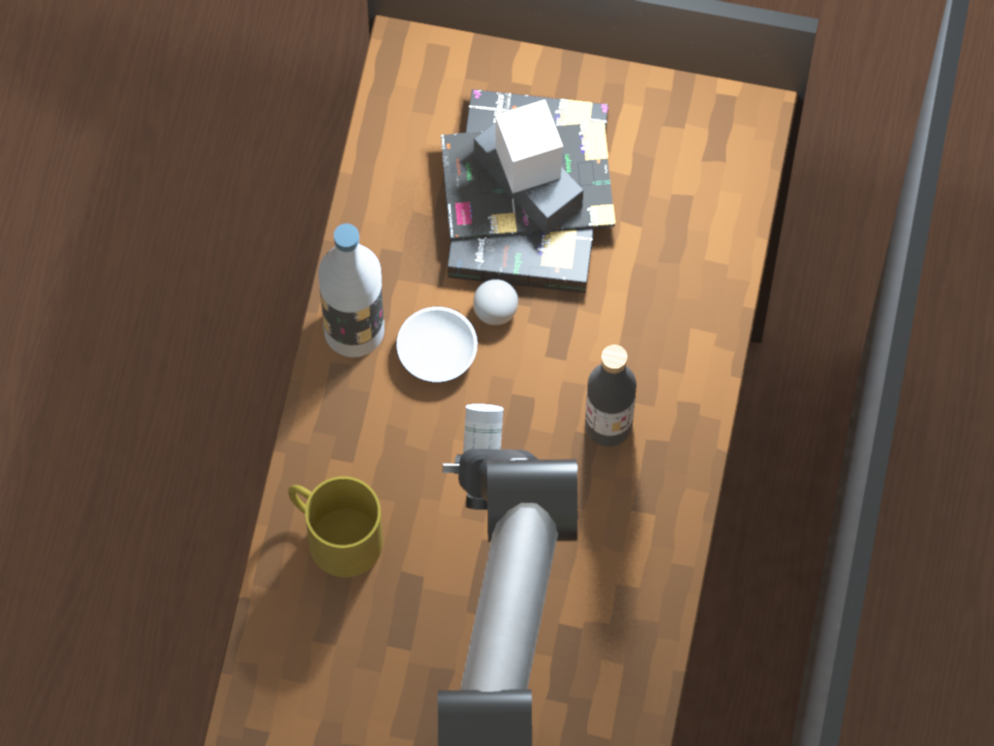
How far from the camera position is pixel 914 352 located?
19.476 ft

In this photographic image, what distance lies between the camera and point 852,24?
6.133 meters

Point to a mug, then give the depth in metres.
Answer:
[342, 525], 4.906 metres

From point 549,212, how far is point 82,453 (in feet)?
3.905

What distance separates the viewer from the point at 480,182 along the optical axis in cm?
502.7

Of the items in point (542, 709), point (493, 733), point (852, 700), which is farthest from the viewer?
point (852, 700)

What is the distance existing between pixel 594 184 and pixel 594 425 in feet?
1.082

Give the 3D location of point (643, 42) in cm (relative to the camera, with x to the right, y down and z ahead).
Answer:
(18.7, -42.4, 508.1)

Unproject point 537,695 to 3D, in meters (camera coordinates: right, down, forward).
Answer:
(0.049, 0.392, 4.832)

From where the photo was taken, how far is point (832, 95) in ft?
19.978

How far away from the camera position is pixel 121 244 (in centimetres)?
599.6

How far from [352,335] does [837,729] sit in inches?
36.87

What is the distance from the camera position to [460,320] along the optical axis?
16.354ft

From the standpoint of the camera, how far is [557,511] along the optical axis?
438.8cm

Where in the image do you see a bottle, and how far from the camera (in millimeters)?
[611, 399], 4809 millimeters

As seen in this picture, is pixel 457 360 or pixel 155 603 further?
pixel 155 603

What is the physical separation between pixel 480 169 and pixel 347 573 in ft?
1.818

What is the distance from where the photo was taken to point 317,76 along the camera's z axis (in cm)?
609.9

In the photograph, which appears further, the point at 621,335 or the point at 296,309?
the point at 296,309
